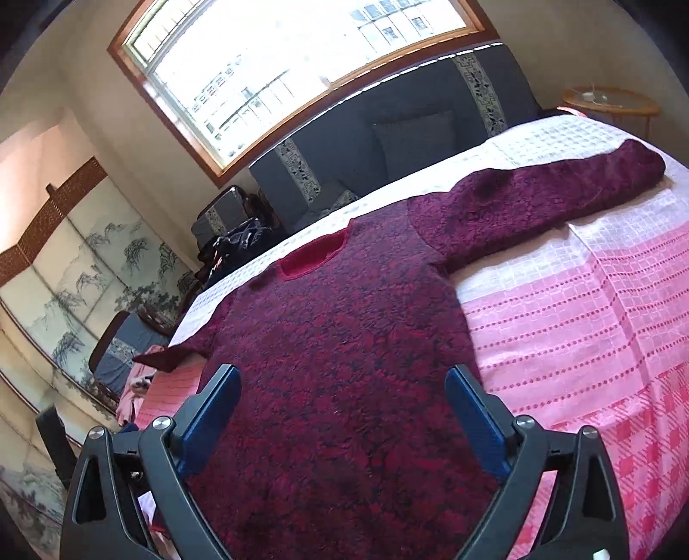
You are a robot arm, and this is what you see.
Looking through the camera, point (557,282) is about 197 millimetres away.
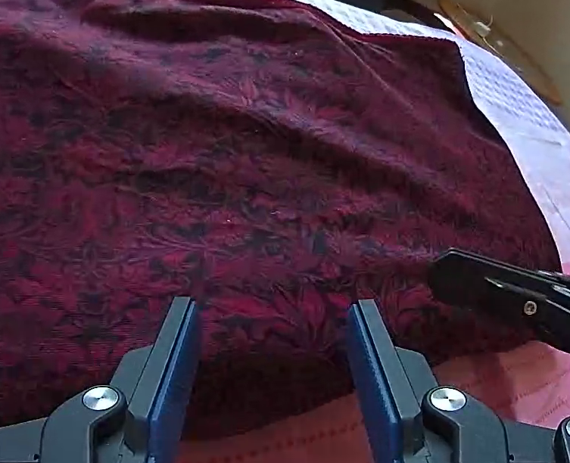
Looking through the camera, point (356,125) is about 249 millimetres away.
